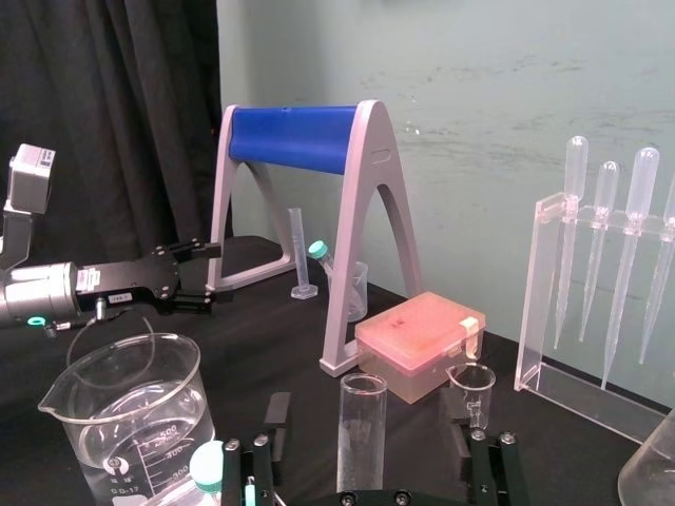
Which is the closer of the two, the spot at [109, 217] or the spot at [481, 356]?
Closer: the spot at [481, 356]
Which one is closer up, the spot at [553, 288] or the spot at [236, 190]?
It looks like the spot at [553, 288] is nearer.
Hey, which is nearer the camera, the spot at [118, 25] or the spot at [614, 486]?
That would be the spot at [614, 486].
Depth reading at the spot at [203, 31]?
Around 42.1 inches.
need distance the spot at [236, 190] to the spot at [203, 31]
The distance is about 21.5 inches.
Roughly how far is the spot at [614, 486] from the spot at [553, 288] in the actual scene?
Approximately 6.8 inches.
